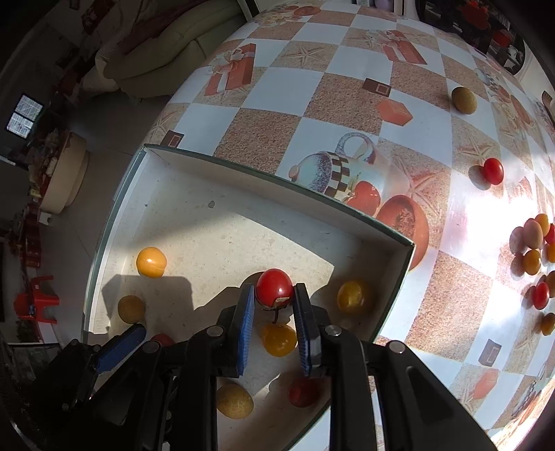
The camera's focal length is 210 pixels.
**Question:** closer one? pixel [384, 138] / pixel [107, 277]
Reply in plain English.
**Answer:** From the camera's viewpoint, the closer of pixel [384, 138] and pixel [107, 277] is pixel [384, 138].

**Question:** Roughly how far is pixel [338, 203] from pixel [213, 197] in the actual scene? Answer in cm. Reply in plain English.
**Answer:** The actual distance between pixel [338, 203] and pixel [213, 197] is close to 9.6 cm.

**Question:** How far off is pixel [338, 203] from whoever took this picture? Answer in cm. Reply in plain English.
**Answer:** In camera coordinates, pixel [338, 203] has a depth of 10.0 cm.

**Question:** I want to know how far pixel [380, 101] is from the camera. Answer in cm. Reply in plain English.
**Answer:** Pixel [380, 101] appears at a camera distance of 13.7 cm.

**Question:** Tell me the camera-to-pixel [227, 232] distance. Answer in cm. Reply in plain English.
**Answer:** From the viewpoint of this photo, pixel [227, 232] is 14.8 cm away.

